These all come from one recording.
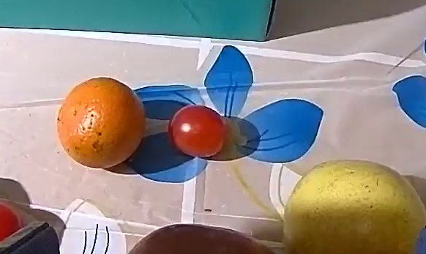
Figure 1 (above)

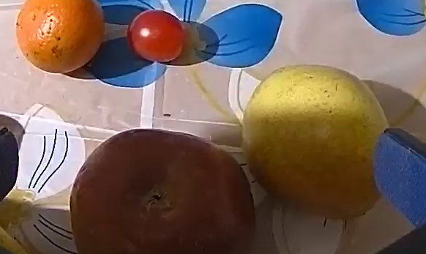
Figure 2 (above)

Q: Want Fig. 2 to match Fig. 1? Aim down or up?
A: up
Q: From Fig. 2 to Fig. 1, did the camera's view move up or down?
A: up
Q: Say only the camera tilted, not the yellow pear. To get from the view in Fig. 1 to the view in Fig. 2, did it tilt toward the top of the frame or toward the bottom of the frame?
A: toward the bottom of the frame
